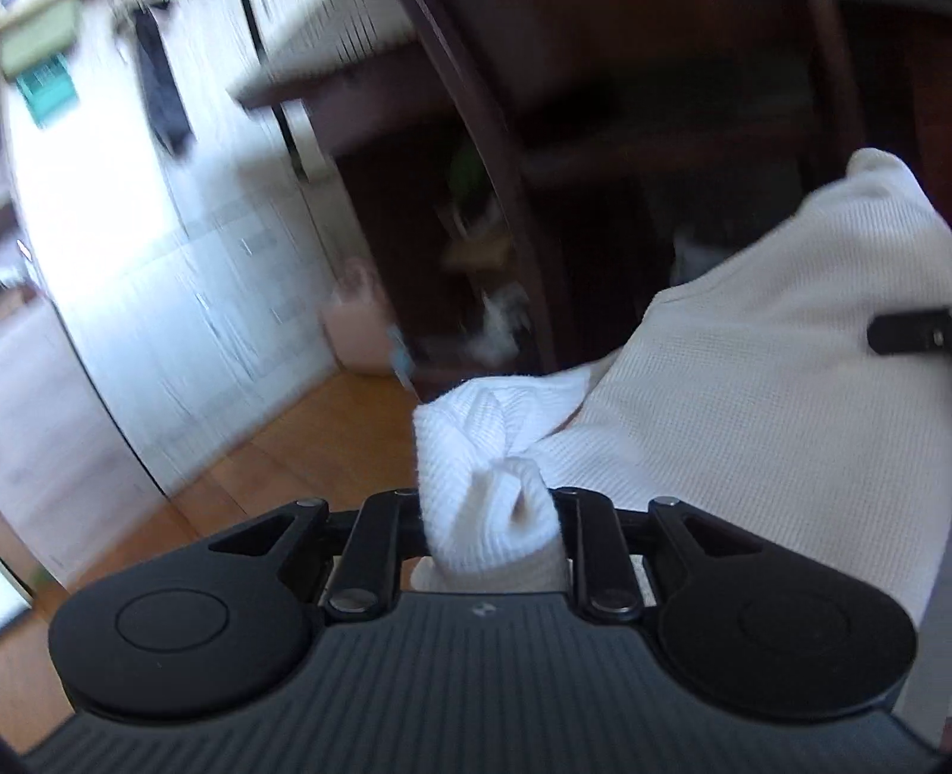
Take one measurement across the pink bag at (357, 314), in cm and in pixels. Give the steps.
True size: about 31.4 cm
Edges: (357, 258), (357, 373)
Apparent size = 373 - 258 = 115 px
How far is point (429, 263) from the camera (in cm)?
90.5
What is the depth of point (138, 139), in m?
0.723
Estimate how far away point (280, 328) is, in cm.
112.7
